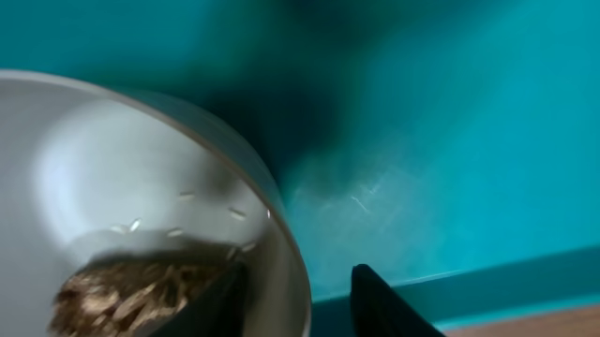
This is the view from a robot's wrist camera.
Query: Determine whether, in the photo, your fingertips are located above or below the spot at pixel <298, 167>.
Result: Below
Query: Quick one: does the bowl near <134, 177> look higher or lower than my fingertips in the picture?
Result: Higher
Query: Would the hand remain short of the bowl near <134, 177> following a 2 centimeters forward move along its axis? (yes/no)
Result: Yes
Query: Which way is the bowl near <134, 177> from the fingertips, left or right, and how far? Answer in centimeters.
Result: Left by 6.2 centimeters
